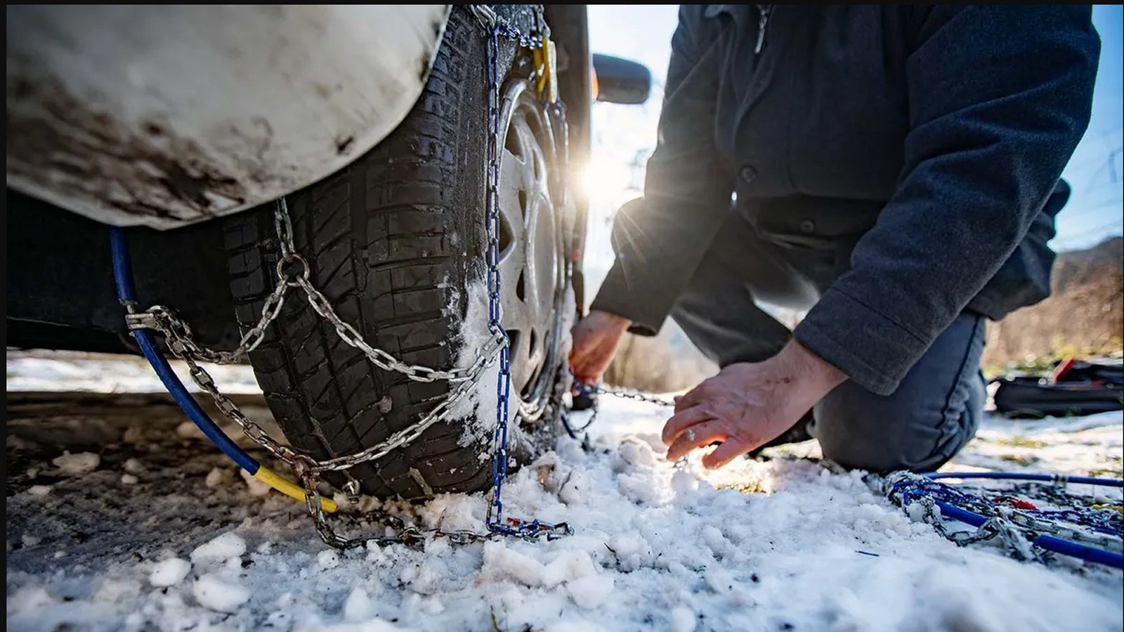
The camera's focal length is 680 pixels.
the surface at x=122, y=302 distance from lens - 563 mm
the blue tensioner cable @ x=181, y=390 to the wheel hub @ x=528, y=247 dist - 382 mm
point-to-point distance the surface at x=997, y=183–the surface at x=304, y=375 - 760 mm
